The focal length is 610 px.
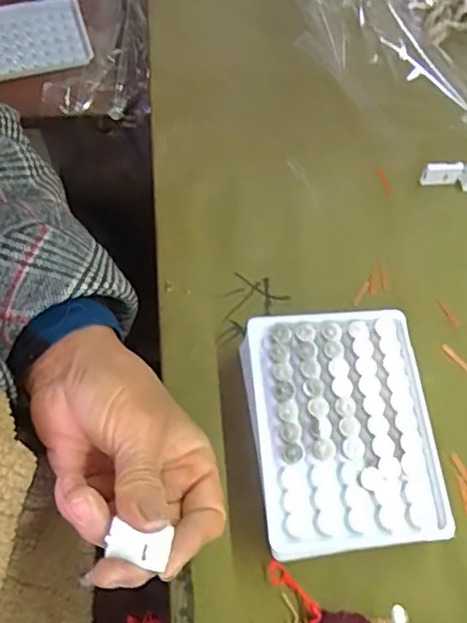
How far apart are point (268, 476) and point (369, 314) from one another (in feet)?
0.370

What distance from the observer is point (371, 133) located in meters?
0.468

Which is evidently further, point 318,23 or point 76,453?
point 318,23

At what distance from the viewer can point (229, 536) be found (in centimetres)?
32.3

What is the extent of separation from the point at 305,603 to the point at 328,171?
0.985ft

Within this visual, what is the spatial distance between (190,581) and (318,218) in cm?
25.7

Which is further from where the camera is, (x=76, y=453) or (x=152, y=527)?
(x=76, y=453)

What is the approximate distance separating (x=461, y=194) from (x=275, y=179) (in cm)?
13.8

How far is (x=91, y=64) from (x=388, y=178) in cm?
29.5

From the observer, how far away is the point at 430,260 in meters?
0.425

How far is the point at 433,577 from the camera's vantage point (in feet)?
1.050

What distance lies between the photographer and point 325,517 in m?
0.306

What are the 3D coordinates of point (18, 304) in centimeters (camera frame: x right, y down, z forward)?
(-11.1, -0.3, 31.4)

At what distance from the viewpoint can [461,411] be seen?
37.3 centimetres

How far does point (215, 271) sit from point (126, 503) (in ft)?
0.617

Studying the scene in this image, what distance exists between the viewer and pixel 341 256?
1.393 feet

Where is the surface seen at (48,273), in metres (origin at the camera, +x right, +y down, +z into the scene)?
(-0.098, -0.020, 0.324)

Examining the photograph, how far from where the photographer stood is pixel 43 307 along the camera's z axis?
31.5 centimetres

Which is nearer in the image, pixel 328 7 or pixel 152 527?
pixel 152 527

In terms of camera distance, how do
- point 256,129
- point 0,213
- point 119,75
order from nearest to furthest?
point 0,213
point 256,129
point 119,75

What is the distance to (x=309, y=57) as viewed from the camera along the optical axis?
1.616ft

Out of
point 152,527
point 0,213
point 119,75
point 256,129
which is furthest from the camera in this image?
point 119,75

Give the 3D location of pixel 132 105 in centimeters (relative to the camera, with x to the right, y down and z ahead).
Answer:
(-9.0, -18.2, 54.6)
